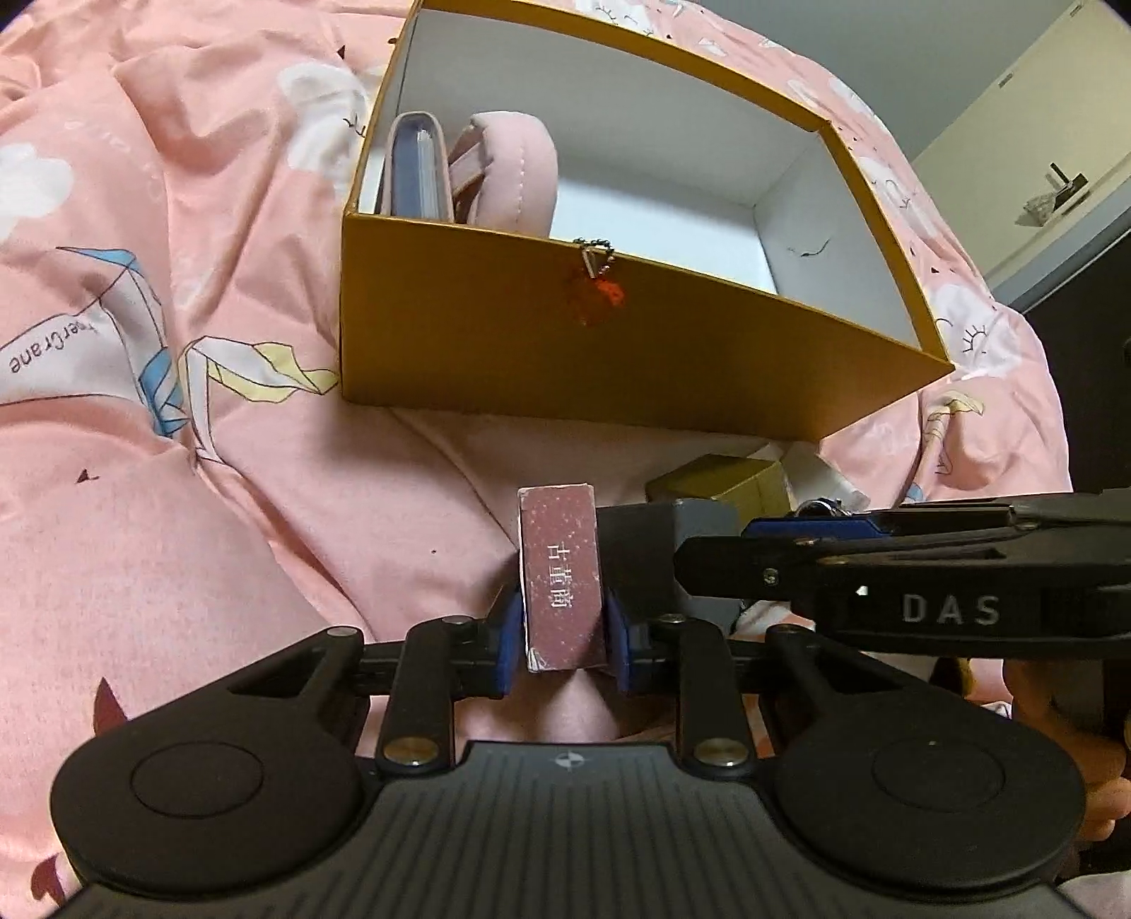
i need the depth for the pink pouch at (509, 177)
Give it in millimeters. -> 142
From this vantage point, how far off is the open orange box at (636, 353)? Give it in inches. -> 7.8
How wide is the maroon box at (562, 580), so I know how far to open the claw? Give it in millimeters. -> 20
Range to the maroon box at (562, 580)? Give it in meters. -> 0.136
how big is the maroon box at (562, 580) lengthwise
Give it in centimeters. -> 4.8
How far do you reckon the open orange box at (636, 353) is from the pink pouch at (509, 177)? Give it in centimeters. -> 8.3
